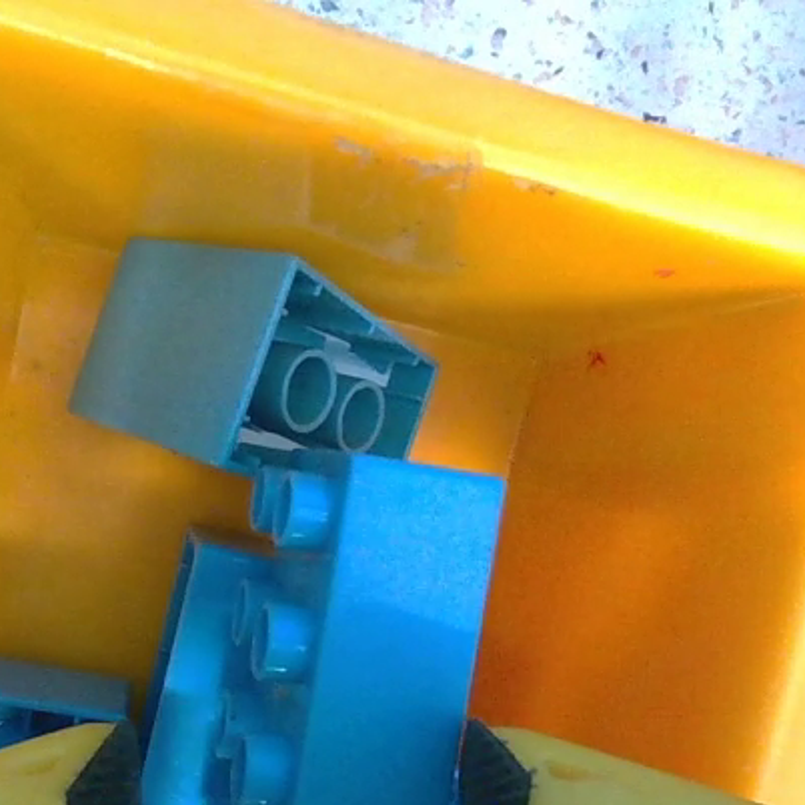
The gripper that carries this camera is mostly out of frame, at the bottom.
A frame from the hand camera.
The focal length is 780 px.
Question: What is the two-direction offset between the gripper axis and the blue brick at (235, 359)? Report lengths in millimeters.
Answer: Left 10 millimeters, up 37 millimeters.

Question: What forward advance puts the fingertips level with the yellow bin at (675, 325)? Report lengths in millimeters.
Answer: About 39 millimeters.

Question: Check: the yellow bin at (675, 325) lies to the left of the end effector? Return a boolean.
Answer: False

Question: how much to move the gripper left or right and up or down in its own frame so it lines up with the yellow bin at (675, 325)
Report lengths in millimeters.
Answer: Right 51 millimeters, up 43 millimeters.

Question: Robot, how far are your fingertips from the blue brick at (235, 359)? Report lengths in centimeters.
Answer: About 5.5 centimeters.

